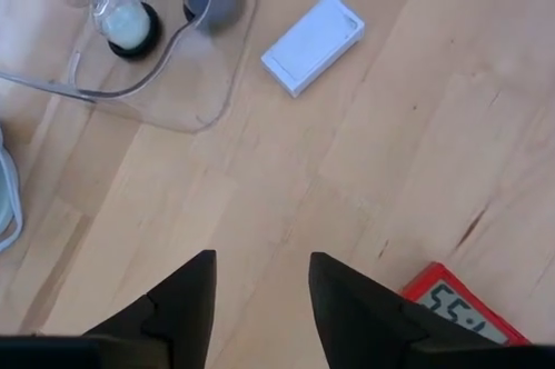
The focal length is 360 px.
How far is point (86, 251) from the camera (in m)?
0.292
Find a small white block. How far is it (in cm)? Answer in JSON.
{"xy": [325, 33], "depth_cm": 23.5}
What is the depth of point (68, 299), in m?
0.293
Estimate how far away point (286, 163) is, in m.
0.251
